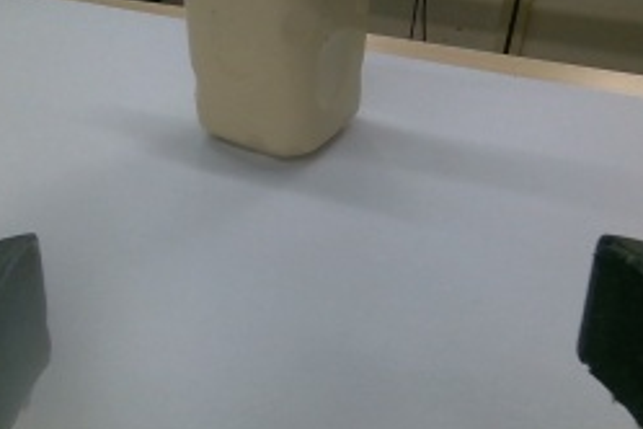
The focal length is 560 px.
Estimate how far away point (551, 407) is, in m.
0.184
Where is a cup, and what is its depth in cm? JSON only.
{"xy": [277, 32], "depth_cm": 26.9}
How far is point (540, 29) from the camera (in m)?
1.366
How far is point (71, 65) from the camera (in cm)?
45.0
